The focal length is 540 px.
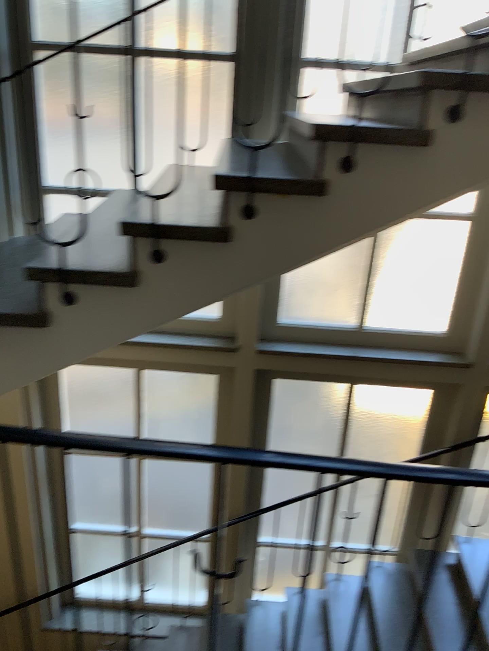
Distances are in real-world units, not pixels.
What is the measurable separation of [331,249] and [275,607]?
351 centimetres

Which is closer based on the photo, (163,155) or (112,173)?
(112,173)

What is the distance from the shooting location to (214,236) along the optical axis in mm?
1732

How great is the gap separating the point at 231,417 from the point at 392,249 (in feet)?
5.74

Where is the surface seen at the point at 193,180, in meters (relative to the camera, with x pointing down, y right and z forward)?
(-0.55, -0.20, 2.18)

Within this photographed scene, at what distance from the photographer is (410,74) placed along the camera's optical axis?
1.60 m

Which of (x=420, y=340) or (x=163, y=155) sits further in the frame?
(x=420, y=340)

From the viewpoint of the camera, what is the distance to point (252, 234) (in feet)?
5.74

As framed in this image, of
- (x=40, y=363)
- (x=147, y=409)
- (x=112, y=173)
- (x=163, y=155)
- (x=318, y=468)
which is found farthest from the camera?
(x=147, y=409)

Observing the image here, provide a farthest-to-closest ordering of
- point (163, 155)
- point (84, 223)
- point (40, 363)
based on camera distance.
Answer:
point (163, 155) > point (84, 223) > point (40, 363)

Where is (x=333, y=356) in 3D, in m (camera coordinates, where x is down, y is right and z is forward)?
(0.27, 0.65, 3.93)

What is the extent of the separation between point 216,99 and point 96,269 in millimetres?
2092

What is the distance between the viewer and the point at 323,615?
4020mm

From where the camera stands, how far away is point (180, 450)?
1.17 meters

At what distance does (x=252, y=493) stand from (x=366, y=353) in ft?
5.43

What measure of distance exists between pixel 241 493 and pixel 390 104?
3.61m

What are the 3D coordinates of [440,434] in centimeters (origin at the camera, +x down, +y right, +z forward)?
(93, 157, 433)

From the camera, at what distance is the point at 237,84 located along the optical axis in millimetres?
3359

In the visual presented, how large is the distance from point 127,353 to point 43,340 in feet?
6.99

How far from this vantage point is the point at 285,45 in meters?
3.19

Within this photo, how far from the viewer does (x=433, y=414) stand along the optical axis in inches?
173

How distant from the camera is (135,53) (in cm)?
301
